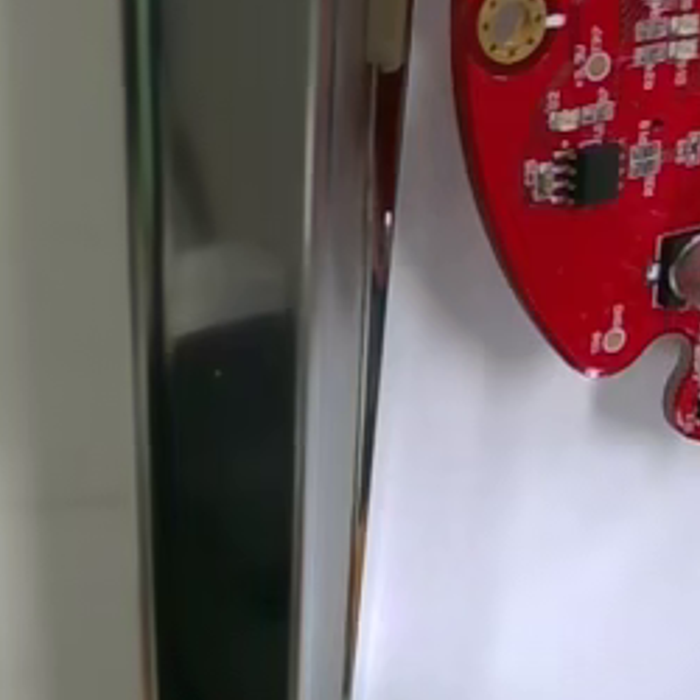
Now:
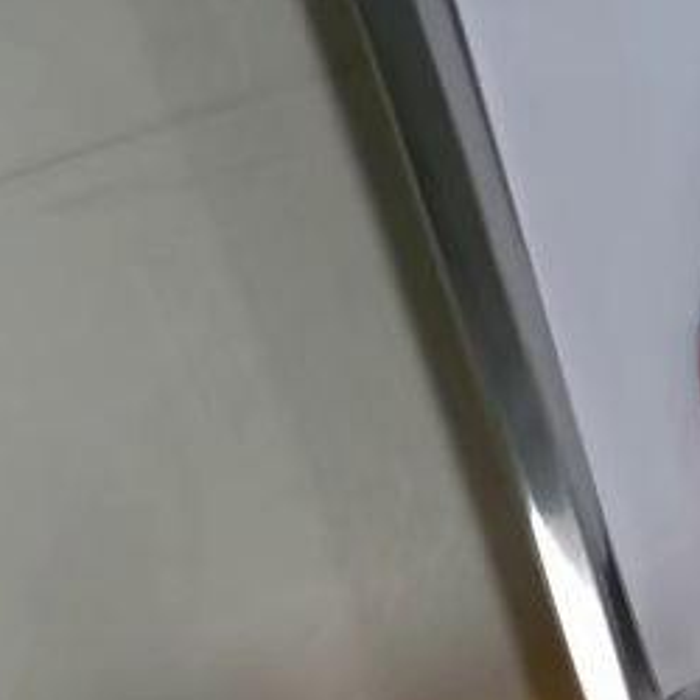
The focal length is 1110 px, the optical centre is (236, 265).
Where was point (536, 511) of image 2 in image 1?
out of view
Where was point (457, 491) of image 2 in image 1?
out of view
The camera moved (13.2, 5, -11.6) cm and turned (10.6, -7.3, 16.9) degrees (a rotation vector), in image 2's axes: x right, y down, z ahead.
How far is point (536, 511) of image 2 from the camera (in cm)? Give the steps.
Same point in image 1: out of view, so can't triangulate
Depth by eye ~ 25.0 cm
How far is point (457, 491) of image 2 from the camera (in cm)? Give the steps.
Same point in image 1: out of view, so can't triangulate
Depth by eye ~ 26.4 cm
